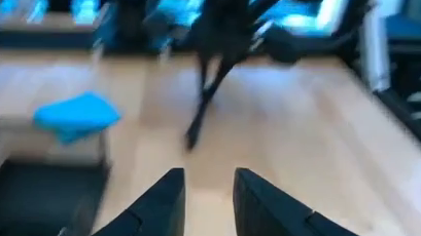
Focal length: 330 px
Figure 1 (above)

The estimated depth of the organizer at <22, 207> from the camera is 28.6cm.
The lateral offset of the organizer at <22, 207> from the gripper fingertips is 14.5cm to the left.
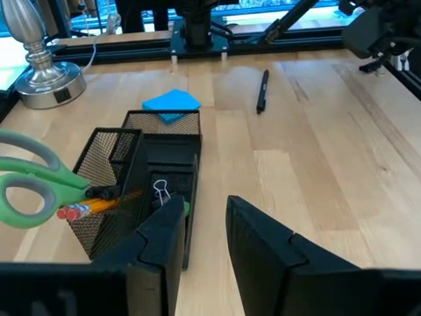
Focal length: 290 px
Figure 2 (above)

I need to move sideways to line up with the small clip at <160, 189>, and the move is 3.1cm to the left.
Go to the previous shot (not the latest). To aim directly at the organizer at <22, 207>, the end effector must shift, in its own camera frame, down.
